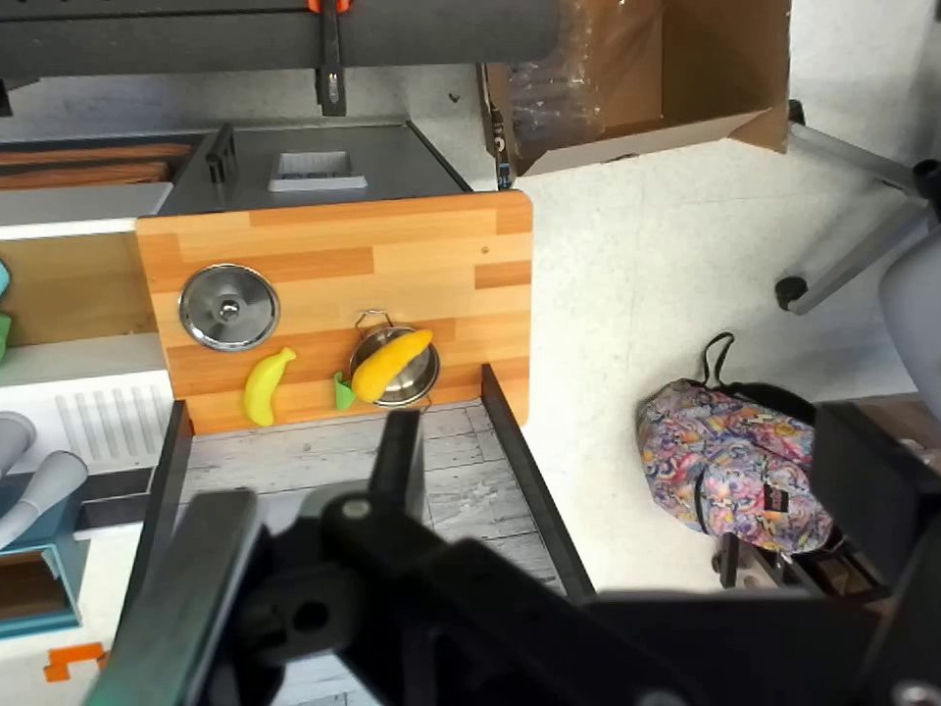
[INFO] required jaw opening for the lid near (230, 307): 94 mm
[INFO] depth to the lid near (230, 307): 714 mm
